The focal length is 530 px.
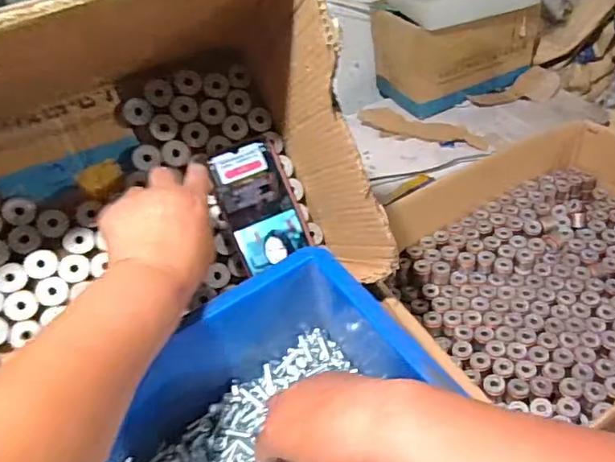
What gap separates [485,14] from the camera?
3.735ft

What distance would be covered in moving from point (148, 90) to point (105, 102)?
4.6 centimetres

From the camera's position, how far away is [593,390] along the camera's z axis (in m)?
0.534

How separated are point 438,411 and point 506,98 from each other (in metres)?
1.191

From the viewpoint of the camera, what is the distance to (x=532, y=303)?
63.1cm

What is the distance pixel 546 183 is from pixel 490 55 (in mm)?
591

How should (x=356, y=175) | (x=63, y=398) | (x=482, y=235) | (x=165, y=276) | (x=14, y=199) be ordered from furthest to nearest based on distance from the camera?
1. (x=482, y=235)
2. (x=14, y=199)
3. (x=356, y=175)
4. (x=165, y=276)
5. (x=63, y=398)

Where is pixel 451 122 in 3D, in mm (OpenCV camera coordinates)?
(345, -257, 1234)

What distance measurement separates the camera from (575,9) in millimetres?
1421

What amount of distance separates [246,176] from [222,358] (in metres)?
0.208

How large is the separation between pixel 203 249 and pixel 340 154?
0.148 meters

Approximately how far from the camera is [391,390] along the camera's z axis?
0.319 meters

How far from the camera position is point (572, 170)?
77.2 centimetres

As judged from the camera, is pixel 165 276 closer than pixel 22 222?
Yes

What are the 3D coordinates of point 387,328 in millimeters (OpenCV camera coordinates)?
(62, 75, 404)

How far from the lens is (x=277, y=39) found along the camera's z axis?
50.5 centimetres

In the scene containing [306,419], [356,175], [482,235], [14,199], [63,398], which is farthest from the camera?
[482,235]

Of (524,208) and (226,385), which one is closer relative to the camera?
(226,385)

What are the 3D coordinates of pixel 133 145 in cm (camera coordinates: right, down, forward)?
(-17.9, -9.0, 59.2)

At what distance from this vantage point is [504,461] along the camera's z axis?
269 mm

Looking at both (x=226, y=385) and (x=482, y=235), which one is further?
(x=482, y=235)

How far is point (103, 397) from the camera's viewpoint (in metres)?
0.302

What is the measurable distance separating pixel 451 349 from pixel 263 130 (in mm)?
331
